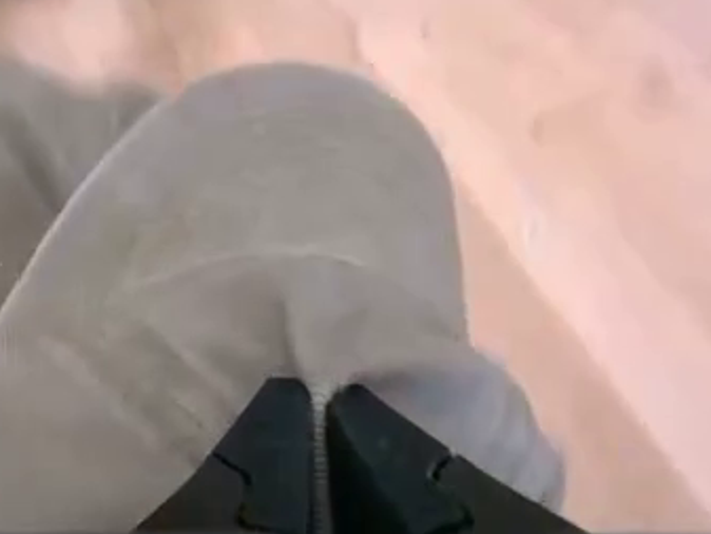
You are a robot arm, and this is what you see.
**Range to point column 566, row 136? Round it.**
14 in

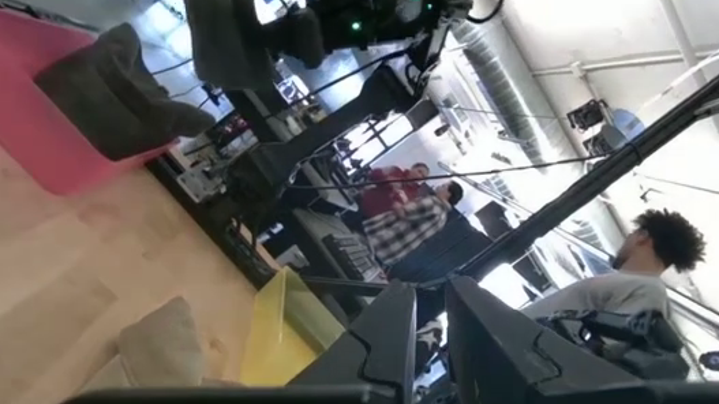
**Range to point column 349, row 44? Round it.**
21 in

